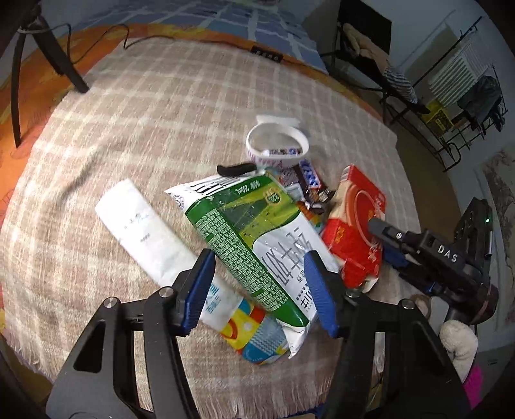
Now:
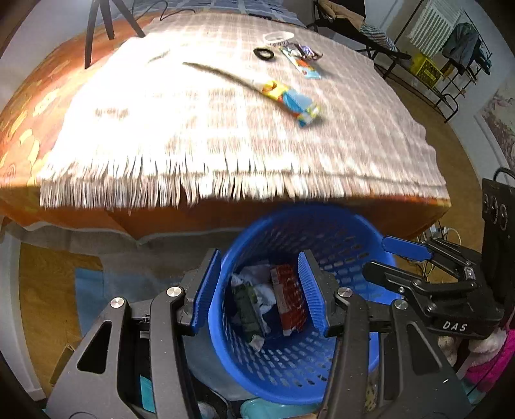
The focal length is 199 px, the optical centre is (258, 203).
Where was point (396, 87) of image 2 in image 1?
[401, 132]
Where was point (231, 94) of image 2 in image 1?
hidden
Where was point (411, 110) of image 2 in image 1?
[413, 162]
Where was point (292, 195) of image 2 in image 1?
out of view
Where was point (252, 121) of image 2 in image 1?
[199, 370]
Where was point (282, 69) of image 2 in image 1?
hidden
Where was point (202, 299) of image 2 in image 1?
on the gripper
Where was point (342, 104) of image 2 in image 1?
hidden
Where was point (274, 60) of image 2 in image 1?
hidden
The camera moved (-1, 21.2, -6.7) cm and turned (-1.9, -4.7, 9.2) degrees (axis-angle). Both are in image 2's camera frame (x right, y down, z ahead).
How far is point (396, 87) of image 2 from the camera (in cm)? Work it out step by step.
In image 1: (401, 132)
Lens distortion: too large to triangulate
Depth ≈ 130.3 cm
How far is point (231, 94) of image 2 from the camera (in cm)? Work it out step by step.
In image 1: hidden, so can't triangulate
Depth ≈ 19.2 cm
